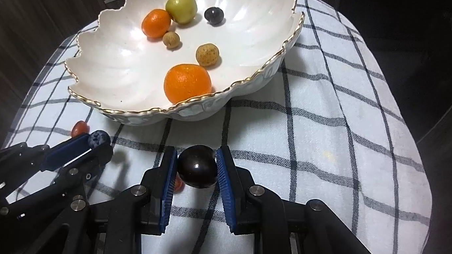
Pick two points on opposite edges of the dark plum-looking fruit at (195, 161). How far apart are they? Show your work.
True size ≈ 2.7 cm
Endpoints: (192, 145), (200, 188)
Apparent size = √((200 − 192)² + (188 − 145)²) = 44 px
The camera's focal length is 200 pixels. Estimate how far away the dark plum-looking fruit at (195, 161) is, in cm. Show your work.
Distance from the camera = focal length × true size ÷ apparent size = 200 × 2.7 ÷ 44 = 12.3 cm
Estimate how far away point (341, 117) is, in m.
0.143
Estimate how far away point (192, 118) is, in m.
0.154
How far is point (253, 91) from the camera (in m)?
0.161
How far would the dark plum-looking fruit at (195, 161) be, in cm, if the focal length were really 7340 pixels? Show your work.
Distance from the camera = focal length × true size ÷ apparent size = 7340 × 2.7 ÷ 44 = 450.4 cm
